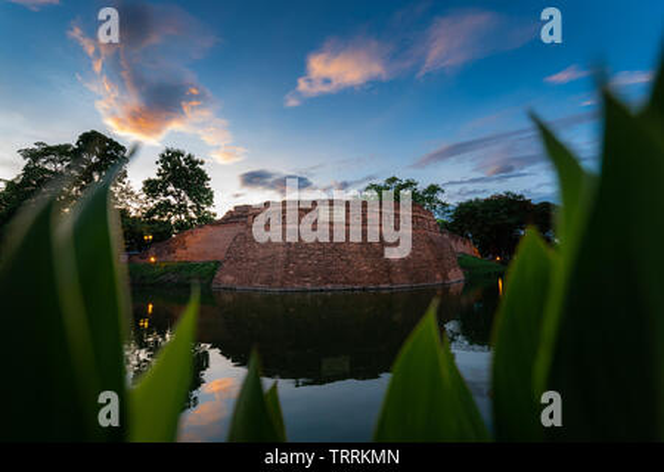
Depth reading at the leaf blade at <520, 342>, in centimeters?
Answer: 28 centimeters.
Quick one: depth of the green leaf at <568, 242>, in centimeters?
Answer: 27 centimeters.
